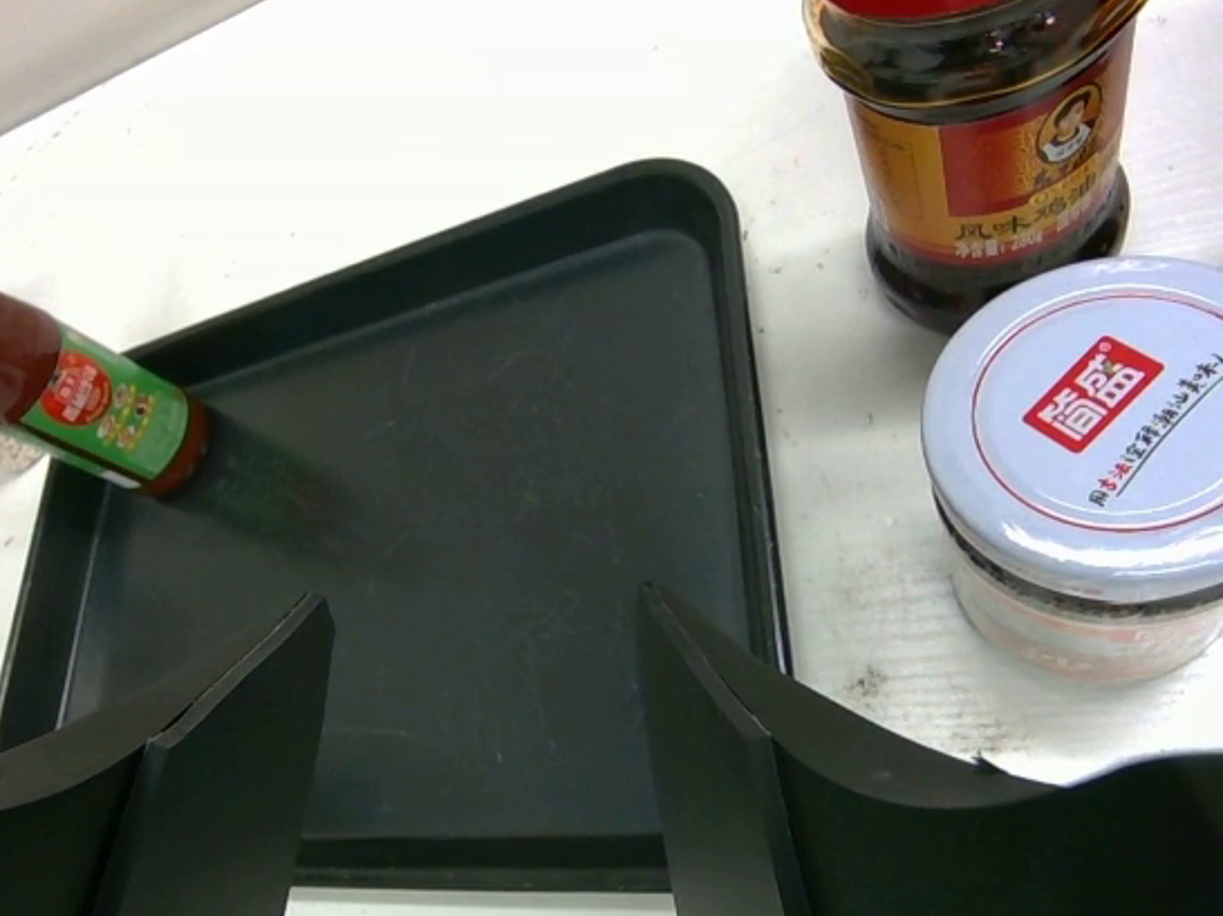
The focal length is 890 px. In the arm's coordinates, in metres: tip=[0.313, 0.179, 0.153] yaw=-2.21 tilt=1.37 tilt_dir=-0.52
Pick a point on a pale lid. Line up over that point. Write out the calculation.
Pale lid: at (1076, 397)
Going straight down, the gripper lands at: (724, 743)
Gap right in the image ≈ 0.097 m
Gap up in the image ≈ 0.032 m
Image right, in the arm's axes = (cos(yaw), sin(yaw)) = (cos(-2.21), sin(-2.21)) = (-0.597, -0.803)
Image up, in the arm's axes = (-sin(yaw), cos(yaw)) = (0.803, -0.597)
Move = gap right * image right + gap up * image up = 0.097 * (-0.597, -0.803) + 0.032 * (0.803, -0.597) = (-0.032, -0.097) m
New position = tip + move = (0.313, 0.179) + (-0.032, -0.097) = (0.281, 0.082) m
Distance to move = sqrt((-0.032)^2 + (-0.097)^2) = 0.102 m
Lined up already (within 0.02 m)? 0.102 >= 0.02, so no
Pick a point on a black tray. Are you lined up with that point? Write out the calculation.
Black tray: at (509, 410)
Going straight down, the gripper lands at: (724, 743)
Gap right in the image ≈ -0.065 m
Gap up in the image ≈ 0.128 m
Image right, in the arm's axes = (cos(yaw), sin(yaw)) = (cos(-2.21), sin(-2.21)) = (-0.597, -0.803)
Image up, in the arm's axes = (-sin(yaw), cos(yaw)) = (0.803, -0.597)
Move = gap right * image right + gap up * image up = -0.065 * (-0.597, -0.803) + 0.128 * (0.803, -0.597) = (0.142, -0.024) m
New position = tip + move = (0.313, 0.179) + (0.142, -0.024) = (0.455, 0.155) m
Distance to move = sqrt(0.142^2 + (-0.024)^2) = 0.144 m
Lined up (within 0.02 m)? 0.144 >= 0.02, so no
